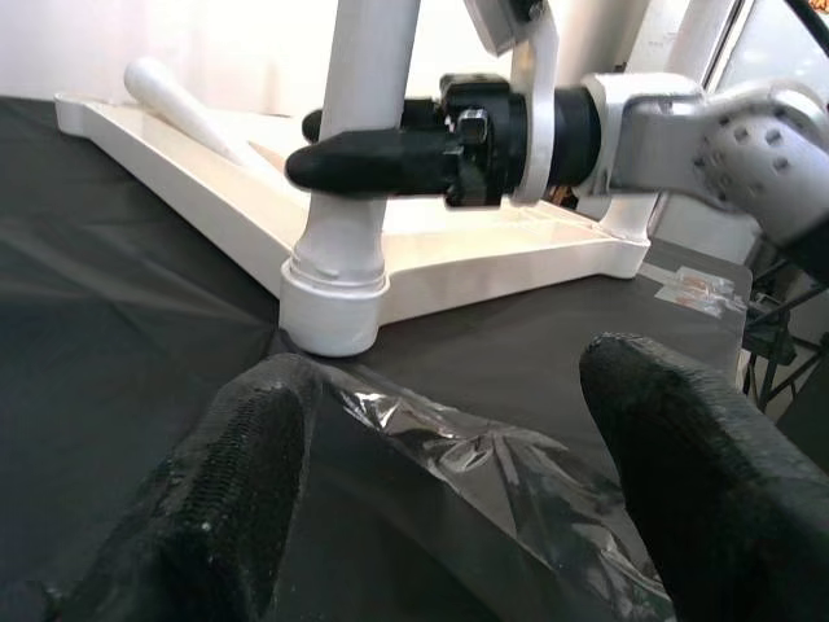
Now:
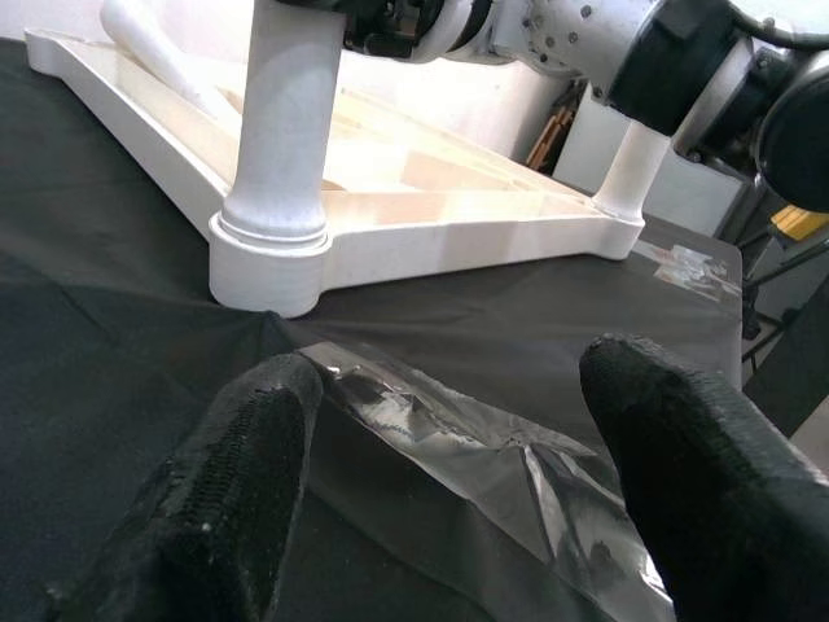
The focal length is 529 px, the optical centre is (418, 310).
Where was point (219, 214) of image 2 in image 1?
[289, 262]
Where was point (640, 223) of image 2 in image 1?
[645, 244]
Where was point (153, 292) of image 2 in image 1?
[236, 332]
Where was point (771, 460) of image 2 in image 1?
on the gripper
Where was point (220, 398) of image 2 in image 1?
on the gripper
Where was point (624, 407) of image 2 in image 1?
on the gripper
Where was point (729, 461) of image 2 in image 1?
on the gripper
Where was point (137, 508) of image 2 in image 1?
on the gripper
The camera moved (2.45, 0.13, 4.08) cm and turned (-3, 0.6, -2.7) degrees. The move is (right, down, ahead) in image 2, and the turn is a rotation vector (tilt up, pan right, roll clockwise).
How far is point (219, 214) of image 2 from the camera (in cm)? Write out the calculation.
In image 1: (289, 262)
Lens distortion: small
Without the rotation = (289, 262) rotated by (3, -0.6, 2.7) degrees = (285, 228)
Shift in x = 285 - 219 = 66 px
Pixels from centre = 285 - 418 = -133 px
Depth = (focal length * move right - pixels from centre * move ahead) / shift = (529 * 2.45 - (-133) * 4.08) / 66 = (1296.05 - (-542.64)) / 66 = 1838.69 / 66 = 27.9 cm
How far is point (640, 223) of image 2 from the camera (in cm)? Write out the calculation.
In image 1: (645, 244)
Lens distortion: small
Without the rotation = (645, 244) rotated by (3, -0.6, 2.7) degrees = (644, 227)
Shift in x = 644 - 640 = 4 px, too small to triangulate
Estimated depth: about 50.7 cm
